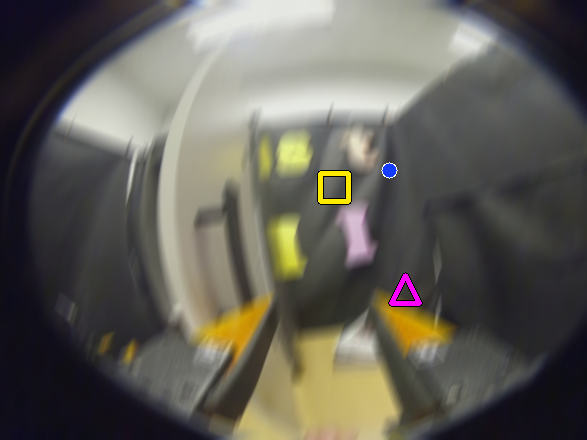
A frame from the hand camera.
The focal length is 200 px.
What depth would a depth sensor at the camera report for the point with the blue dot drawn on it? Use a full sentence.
Relative to the camera, the point with the blue dot drawn on it sits at a depth of 27.4 centimetres.
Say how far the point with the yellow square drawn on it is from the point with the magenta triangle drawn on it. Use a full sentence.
From the point with the yellow square drawn on it to the point with the magenta triangle drawn on it it is 21.7 centimetres.
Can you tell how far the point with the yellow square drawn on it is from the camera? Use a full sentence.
The camera sees the point with the yellow square drawn on it at a depth of 28.9 centimetres.
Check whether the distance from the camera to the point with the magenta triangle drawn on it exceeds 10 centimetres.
Yes.
